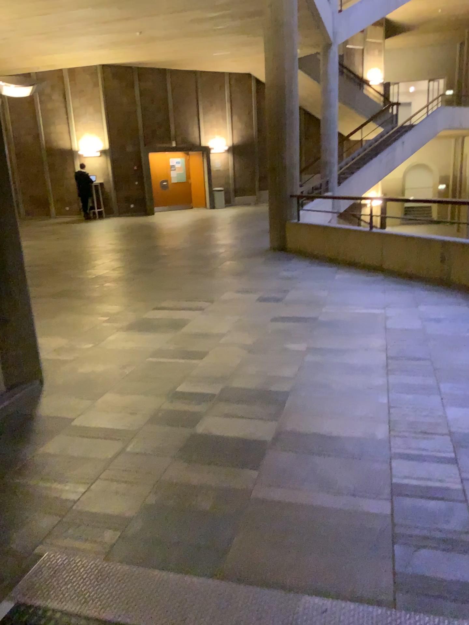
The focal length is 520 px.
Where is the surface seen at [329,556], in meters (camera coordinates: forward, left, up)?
(1.93, -0.36, -0.93)

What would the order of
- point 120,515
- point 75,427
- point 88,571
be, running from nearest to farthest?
point 88,571 → point 120,515 → point 75,427

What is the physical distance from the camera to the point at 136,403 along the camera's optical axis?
329 cm

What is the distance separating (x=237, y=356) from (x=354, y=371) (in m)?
0.91

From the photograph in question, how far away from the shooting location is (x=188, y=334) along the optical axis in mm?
4590

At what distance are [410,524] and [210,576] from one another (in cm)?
83

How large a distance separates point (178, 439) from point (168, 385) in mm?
750

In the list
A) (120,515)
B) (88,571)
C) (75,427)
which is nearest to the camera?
(88,571)

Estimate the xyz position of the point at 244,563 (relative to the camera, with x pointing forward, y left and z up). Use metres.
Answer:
(1.91, -0.04, -0.95)

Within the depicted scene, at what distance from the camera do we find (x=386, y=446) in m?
2.66

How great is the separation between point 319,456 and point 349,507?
16.2 inches

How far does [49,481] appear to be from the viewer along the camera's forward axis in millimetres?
2477

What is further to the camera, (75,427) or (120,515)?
(75,427)

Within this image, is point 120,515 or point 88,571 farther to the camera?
point 120,515

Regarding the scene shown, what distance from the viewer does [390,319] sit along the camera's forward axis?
468 centimetres

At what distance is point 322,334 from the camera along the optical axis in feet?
14.5

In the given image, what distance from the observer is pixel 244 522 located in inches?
84.0

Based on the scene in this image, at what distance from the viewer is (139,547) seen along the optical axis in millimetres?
2010

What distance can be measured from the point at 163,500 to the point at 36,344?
2.67 meters

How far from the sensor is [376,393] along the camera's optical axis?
3.28 meters

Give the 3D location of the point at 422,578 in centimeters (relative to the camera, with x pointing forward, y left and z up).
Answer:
(180, -66, -95)

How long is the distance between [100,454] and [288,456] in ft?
3.19
